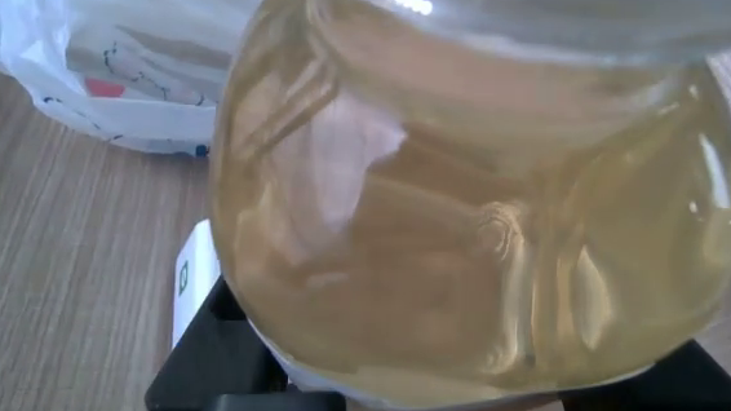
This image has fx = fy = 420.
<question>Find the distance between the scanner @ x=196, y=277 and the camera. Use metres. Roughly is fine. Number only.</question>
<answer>0.21</answer>
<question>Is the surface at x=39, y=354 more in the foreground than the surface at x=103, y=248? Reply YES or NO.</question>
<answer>YES</answer>
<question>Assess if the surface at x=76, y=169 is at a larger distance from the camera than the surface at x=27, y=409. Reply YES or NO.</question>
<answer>YES</answer>
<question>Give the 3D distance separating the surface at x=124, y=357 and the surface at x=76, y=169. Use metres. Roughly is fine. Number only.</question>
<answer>0.12</answer>
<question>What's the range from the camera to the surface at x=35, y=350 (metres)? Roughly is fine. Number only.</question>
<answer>0.20</answer>
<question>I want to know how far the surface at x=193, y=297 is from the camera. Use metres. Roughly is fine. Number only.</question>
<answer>0.21</answer>
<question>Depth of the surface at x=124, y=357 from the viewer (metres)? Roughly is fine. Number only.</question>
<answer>0.22</answer>
